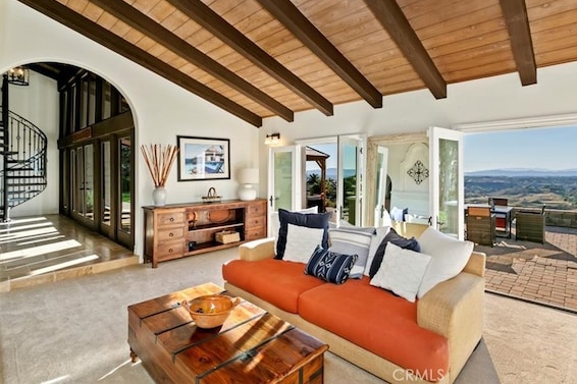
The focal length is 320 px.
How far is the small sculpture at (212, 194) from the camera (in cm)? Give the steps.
Opposite edges: (201, 197), (221, 197)
True size ≈ 36.7 cm
Apparent size = 221 − 201 = 20 px
Distance = focal length × true size ÷ apparent size = 320 × 36.7 ÷ 20 = 587.2 cm
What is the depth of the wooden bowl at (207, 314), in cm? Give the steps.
Opposite edges: (186, 310), (240, 300)
True size ≈ 34.2 cm
Apparent size = √((240 − 186)² + (310 − 300)²) = 55 px
Distance = focal length × true size ÷ apparent size = 320 × 34.2 ÷ 55 = 199.0 cm
